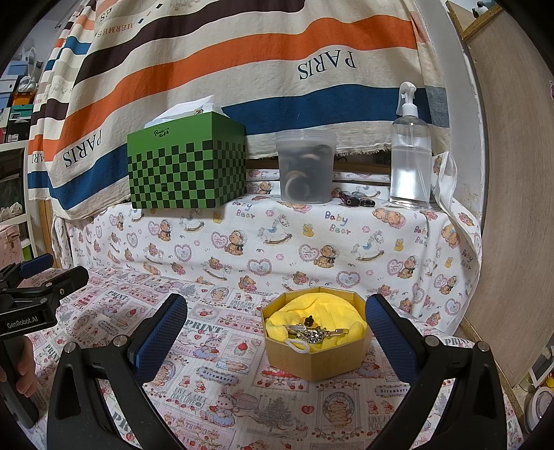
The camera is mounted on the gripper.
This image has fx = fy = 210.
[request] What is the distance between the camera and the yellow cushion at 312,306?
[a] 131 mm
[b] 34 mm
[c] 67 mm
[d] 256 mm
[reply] d
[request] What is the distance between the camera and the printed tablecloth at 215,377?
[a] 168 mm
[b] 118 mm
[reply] a
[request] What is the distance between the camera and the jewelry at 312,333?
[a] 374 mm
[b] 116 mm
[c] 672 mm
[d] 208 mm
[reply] d
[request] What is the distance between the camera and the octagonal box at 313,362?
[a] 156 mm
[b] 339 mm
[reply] a
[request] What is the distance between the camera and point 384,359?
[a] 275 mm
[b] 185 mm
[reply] b
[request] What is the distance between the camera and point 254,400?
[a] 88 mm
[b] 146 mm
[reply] b
